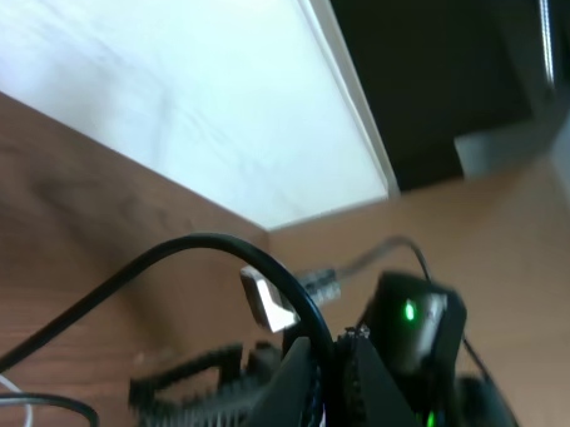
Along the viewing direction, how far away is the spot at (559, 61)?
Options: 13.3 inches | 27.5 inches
27.5 inches
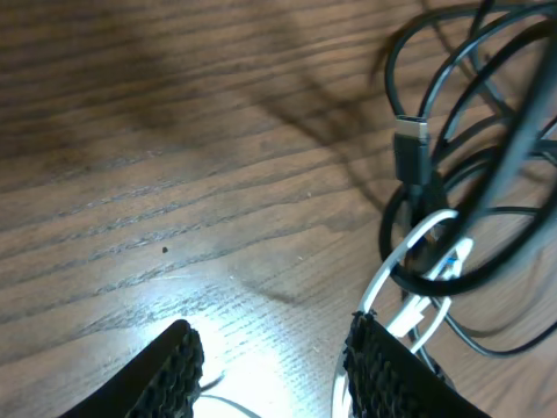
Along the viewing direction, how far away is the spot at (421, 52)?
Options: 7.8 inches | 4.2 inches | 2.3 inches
7.8 inches
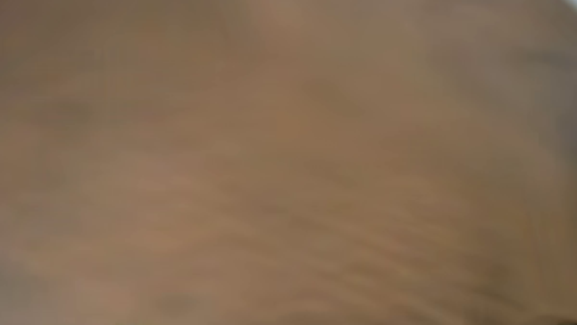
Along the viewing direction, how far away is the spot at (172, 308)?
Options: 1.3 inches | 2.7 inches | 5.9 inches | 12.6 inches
12.6 inches
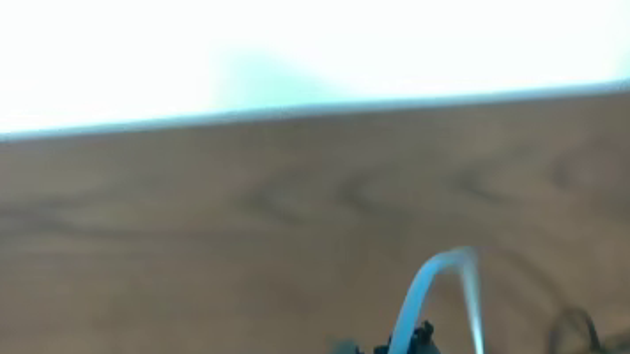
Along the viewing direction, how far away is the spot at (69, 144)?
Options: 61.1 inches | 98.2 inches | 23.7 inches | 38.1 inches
23.7 inches
